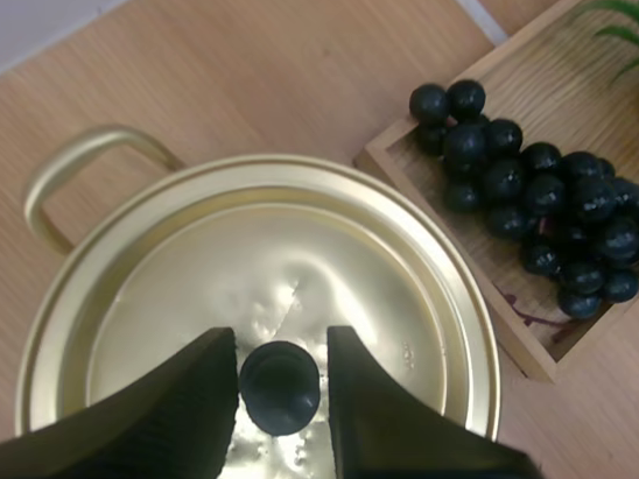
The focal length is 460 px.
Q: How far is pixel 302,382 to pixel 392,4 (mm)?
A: 241 millimeters.
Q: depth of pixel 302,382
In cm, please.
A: 14.0 centimeters.
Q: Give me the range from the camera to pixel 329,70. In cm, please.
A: 26.5 centimeters.
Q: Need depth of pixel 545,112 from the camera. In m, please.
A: 0.273 meters.
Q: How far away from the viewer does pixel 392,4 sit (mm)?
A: 278 millimeters.
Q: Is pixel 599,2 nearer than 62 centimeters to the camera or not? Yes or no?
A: Yes.
